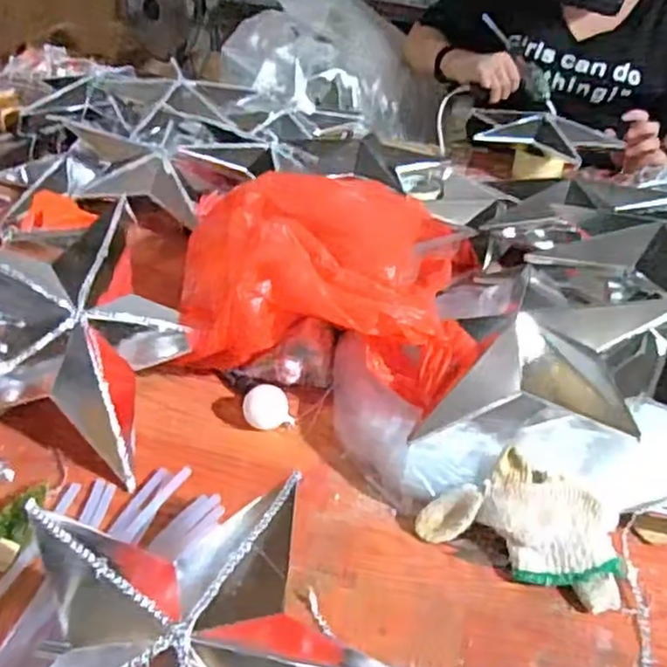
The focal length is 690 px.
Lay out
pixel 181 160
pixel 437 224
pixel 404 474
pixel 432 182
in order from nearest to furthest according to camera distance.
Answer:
1. pixel 404 474
2. pixel 437 224
3. pixel 181 160
4. pixel 432 182

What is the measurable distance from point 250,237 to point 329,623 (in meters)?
0.340

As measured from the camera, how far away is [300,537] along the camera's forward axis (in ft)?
1.690

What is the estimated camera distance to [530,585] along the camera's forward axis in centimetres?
49.5

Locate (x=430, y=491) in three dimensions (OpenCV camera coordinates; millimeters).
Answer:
(75, 121, 529)

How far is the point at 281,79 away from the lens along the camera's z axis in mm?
1422

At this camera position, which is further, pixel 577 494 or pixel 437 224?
pixel 437 224

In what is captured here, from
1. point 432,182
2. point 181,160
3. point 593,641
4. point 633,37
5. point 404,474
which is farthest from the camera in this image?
point 633,37

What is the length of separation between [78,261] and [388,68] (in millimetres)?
1025

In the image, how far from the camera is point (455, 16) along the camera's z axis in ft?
4.793

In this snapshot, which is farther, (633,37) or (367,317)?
(633,37)

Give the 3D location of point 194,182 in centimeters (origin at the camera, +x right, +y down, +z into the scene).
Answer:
(-19.3, -20.9, 95.3)

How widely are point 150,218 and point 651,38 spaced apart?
0.973 meters

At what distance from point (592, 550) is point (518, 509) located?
0.058m

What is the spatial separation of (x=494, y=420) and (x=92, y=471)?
32.8 centimetres

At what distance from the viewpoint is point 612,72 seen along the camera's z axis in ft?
4.146

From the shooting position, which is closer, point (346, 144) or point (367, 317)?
point (367, 317)

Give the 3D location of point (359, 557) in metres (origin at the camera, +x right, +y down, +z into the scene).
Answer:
(0.019, 0.166, 0.510)

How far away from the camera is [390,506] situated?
21.69 inches

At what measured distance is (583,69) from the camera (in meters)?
1.284

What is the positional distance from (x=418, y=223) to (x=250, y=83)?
856 mm

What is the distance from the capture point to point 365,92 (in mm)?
1414

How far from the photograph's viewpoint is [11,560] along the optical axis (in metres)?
0.481
